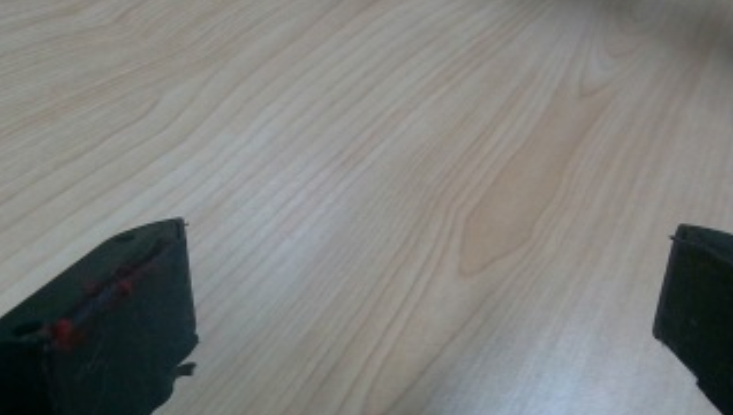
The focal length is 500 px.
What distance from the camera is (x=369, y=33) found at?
0.797 feet

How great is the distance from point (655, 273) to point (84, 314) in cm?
18.6

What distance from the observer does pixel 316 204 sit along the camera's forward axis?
17.6 centimetres

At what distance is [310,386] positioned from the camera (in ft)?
0.45

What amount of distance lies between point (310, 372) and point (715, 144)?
0.726 feet

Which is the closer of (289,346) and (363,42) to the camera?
(289,346)

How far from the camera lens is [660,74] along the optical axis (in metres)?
0.27

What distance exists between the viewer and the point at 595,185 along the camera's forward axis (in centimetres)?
20.5

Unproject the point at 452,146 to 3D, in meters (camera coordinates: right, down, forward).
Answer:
(0.035, -0.025, 0.205)

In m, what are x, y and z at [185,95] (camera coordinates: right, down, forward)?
(-0.070, -0.043, 0.197)

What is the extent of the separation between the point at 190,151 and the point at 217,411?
9.3cm

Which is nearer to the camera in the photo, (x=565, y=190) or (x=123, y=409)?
(x=123, y=409)

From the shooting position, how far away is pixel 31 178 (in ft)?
0.54

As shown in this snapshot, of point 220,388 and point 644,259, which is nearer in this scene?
point 220,388

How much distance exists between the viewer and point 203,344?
0.457 feet

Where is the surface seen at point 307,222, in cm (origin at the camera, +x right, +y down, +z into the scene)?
(-2.0, 0.5, 17.0)

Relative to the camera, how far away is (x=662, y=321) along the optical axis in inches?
3.46

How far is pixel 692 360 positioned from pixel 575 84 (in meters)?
0.19

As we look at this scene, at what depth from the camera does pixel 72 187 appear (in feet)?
0.54

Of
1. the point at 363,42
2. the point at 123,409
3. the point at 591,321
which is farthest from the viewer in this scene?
the point at 363,42

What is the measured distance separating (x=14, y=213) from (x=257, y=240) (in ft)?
0.24

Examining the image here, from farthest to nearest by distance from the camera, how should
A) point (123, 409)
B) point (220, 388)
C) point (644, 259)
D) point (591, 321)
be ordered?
point (644, 259), point (591, 321), point (220, 388), point (123, 409)

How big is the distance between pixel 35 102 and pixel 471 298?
169 millimetres
